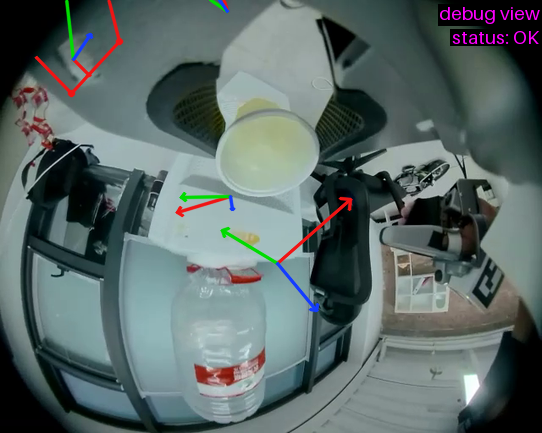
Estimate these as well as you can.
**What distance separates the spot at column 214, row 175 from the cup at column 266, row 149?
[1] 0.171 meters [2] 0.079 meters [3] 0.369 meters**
1

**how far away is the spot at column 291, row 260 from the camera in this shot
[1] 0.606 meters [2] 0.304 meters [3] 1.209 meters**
3

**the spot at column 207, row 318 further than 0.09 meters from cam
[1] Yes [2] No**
1

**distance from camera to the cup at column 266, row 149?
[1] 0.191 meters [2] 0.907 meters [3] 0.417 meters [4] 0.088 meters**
4

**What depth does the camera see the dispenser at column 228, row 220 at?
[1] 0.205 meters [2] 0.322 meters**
1

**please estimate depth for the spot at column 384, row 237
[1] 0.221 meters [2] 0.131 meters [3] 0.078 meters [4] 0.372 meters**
2

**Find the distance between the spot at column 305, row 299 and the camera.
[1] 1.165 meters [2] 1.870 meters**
1

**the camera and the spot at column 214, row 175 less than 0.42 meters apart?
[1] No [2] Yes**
2

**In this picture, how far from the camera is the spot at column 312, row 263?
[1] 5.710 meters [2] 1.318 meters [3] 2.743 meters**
2

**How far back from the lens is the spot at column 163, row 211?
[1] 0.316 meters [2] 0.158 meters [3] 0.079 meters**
2

